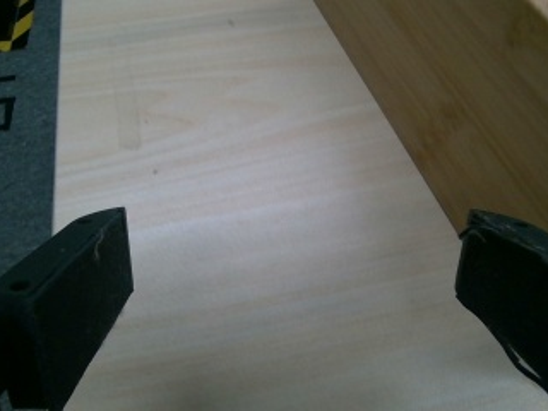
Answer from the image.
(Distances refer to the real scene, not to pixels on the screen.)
how far away is point (298, 264) from point (348, 175) ~45 millimeters
Guess how far point (348, 175) is from the lens. ~154 millimeters
Is the gap between the camera and point (146, 274) smaller than 68 millimeters? Write 1 for yes and 0 for no. 0
Next: point (333, 115) or point (178, 192), which is closer to the camera? point (178, 192)
At what distance from the camera does point (298, 264) appear? ~135 millimeters
